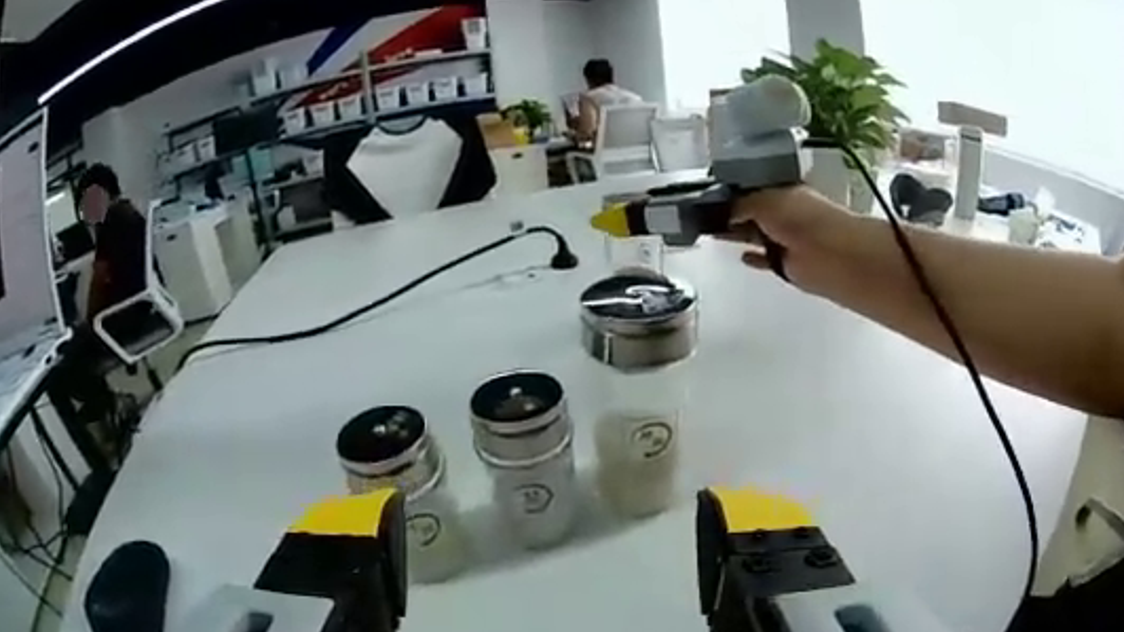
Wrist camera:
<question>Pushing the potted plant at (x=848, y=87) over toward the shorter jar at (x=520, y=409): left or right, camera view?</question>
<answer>Left</answer>
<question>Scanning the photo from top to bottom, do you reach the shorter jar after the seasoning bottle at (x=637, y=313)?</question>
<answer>Yes</answer>
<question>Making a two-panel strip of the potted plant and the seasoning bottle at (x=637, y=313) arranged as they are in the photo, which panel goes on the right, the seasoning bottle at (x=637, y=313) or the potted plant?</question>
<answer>The potted plant</answer>
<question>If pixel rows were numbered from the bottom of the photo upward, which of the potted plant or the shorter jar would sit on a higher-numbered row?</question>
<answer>The potted plant</answer>
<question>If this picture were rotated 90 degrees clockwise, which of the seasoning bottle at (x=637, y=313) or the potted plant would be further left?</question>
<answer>The seasoning bottle</answer>
